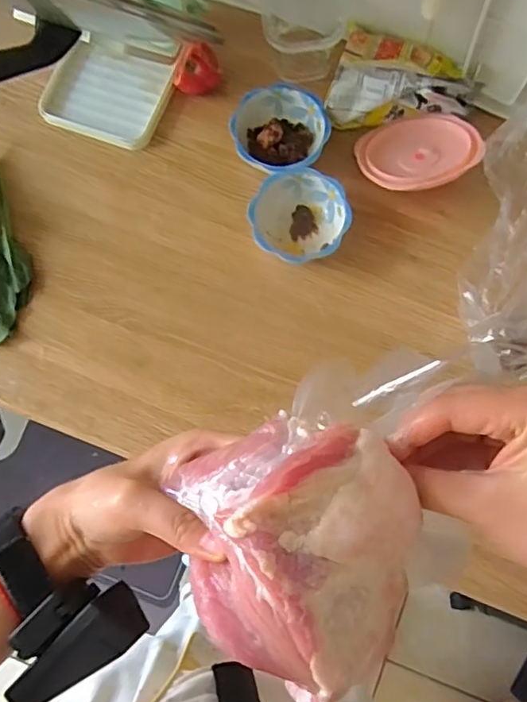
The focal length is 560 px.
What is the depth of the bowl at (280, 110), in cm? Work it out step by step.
Endpoints: (229, 128), (330, 128)
True span ~ 11.5 cm
Span in pixels = 330 - 229 = 101 px
Distance from the camera = focal length * true span / span in pixels = 560 * 11.5 / 101 = 63.8 cm
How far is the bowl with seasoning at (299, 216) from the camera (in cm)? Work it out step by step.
Endpoints: (246, 216), (352, 216)
True span ~ 11.5 cm
Span in pixels = 352 - 246 = 106 px
Distance from the camera = focal length * true span / span in pixels = 560 * 11.5 / 106 = 60.8 cm
